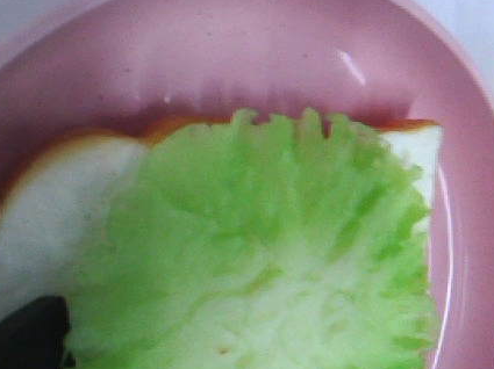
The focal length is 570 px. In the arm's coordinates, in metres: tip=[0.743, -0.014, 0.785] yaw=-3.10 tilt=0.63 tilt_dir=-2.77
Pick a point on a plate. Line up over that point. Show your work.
Plate: at (264, 23)
Going straight down, the gripper lands at: (227, 298)
Error right in the image ≈ 0.020 m
Error up in the image ≈ 0.067 m
Image right, in the arm's axes = (cos(yaw), sin(yaw)) = (cos(-3.10), sin(-3.10)) = (-0.999, -0.042)
Image up, in the arm's axes = (-sin(yaw), cos(yaw)) = (0.042, -0.999)
Move = error right × image right + error up × image up = 0.020 × (-0.999, -0.042) + 0.067 × (0.042, -0.999) = (-0.017, -0.068) m
Goal = tip + move = (0.743, -0.014) + (-0.017, -0.068) = (0.726, -0.082) m
Length of the move = √((-0.017)² + (-0.068)²) = 0.070 m
Lined up before the move (within 0.02 m)? 0.070 ≥ 0.02, so no
